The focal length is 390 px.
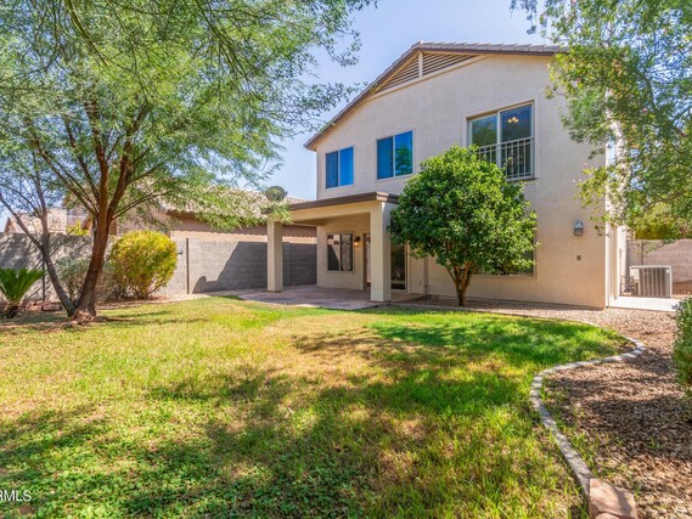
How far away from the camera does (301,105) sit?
21.8ft

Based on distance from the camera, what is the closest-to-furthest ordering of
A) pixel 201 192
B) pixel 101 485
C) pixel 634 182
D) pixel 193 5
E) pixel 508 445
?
1. pixel 101 485
2. pixel 508 445
3. pixel 193 5
4. pixel 634 182
5. pixel 201 192

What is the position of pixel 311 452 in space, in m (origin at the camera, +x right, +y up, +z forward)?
(-0.28, -1.60, 3.18)

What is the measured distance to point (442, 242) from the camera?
36.1 ft

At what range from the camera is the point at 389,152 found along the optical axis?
1544cm

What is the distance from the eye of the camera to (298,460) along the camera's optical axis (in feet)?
10.1

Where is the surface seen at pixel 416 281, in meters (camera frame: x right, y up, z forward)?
(2.64, -0.83, 14.63)

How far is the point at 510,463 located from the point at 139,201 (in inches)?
369

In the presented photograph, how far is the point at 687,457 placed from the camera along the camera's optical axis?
3.06 m

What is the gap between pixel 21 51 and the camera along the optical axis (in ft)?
17.3

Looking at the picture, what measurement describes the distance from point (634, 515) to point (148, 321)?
9069 mm

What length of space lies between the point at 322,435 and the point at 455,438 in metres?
1.16

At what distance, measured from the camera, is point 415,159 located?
14.6 meters

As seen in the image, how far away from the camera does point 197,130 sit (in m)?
7.55

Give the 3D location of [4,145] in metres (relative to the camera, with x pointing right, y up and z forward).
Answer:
(-5.38, 1.80, 5.93)

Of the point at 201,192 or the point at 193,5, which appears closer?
the point at 193,5

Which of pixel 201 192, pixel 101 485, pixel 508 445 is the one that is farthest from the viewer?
pixel 201 192

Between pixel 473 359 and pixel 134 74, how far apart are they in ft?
21.5

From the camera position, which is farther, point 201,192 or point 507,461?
point 201,192

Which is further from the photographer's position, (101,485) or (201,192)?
(201,192)

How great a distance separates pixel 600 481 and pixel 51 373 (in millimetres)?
6096

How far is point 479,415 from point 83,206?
10110 mm

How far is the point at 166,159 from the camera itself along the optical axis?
800 cm
